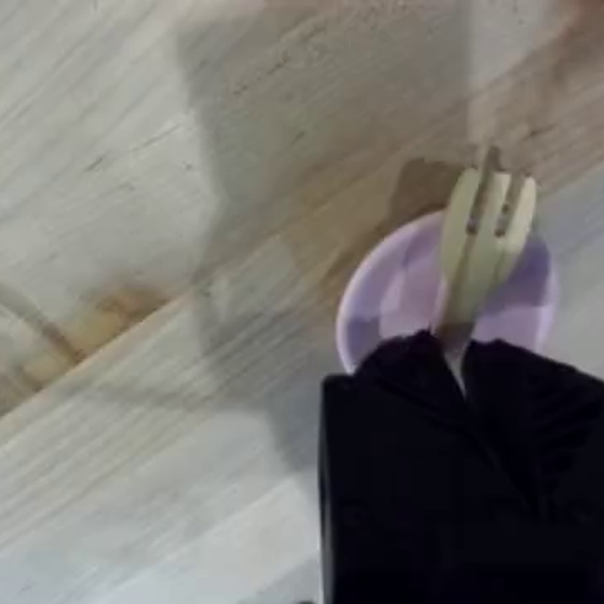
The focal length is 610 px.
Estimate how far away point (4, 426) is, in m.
0.211
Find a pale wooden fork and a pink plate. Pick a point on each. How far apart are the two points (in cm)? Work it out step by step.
Pale wooden fork: at (490, 210), depth ≈ 19.2 cm
Pink plate: at (393, 294), depth ≈ 20.9 cm
Gap across the image ≈ 3.8 cm
Depth gap = 20.9 − 19.2 = 1.7 cm
Distance = √(gap across the image² + depth gap²) = √(3.8² + 1.7²) = 4.2 cm
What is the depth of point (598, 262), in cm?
22.6
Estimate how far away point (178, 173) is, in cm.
18.2
